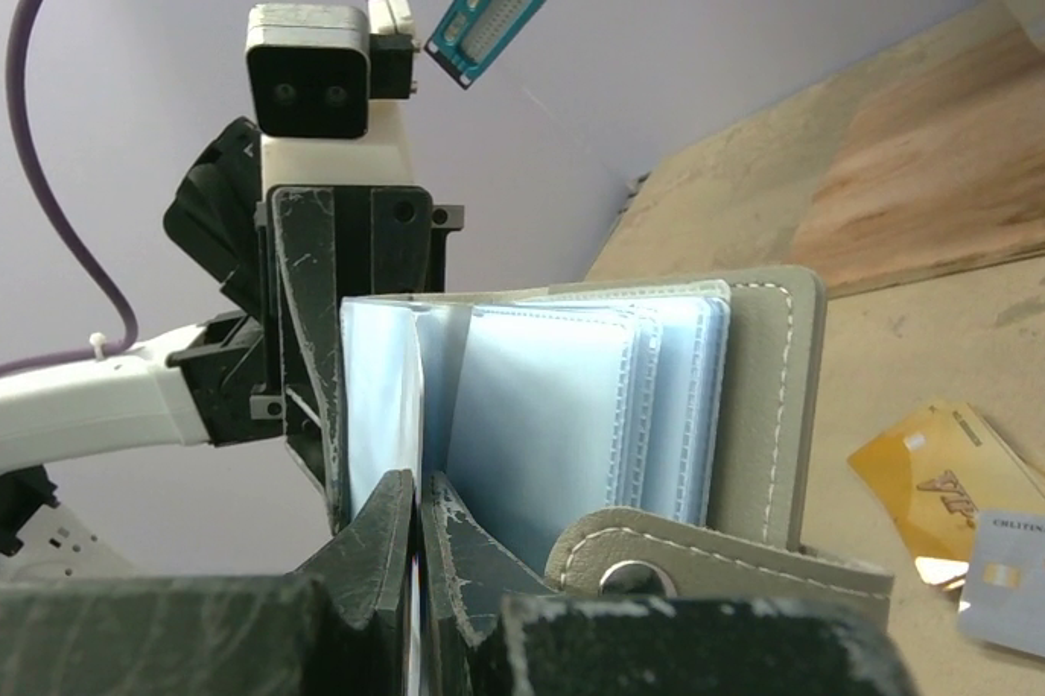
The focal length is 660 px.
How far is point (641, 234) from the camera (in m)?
0.795
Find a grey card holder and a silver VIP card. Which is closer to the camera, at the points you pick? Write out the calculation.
Grey card holder: at (735, 558), depth: about 8.5 cm
Silver VIP card: at (1009, 611), depth: about 25.3 cm
Depths: 8.5 < 25.3
Closer: grey card holder
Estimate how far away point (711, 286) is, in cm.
10.8
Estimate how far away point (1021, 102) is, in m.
0.404
